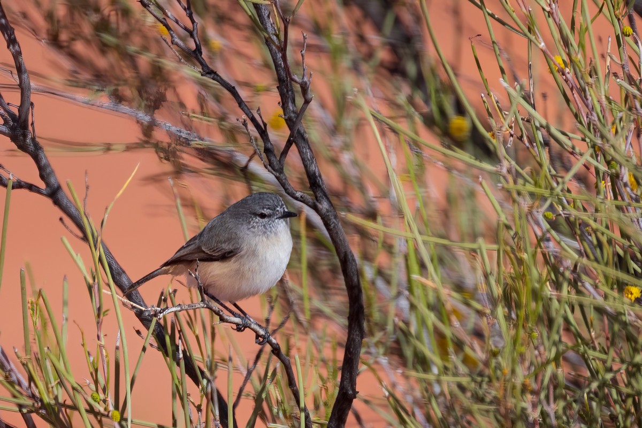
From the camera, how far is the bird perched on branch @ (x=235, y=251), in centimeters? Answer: I'd estimate 45.6 centimeters.
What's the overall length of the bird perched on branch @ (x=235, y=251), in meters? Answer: Approximately 0.096 meters.
